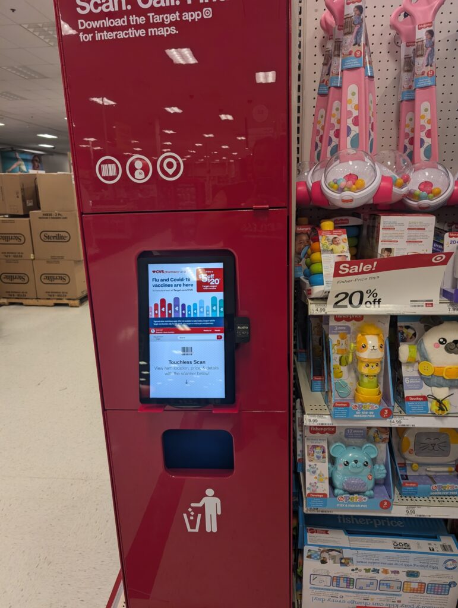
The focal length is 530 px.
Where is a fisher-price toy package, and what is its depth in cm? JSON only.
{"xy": [359, 368], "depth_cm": 113.2}
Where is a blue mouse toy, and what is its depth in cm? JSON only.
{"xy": [354, 469], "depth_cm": 120.5}
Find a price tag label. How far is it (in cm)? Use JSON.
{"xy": [388, 284], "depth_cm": 106.2}
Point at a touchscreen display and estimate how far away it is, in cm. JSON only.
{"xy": [186, 330], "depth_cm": 107.3}
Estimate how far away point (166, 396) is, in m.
1.087
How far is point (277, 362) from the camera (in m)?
1.091
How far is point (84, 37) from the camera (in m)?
0.981
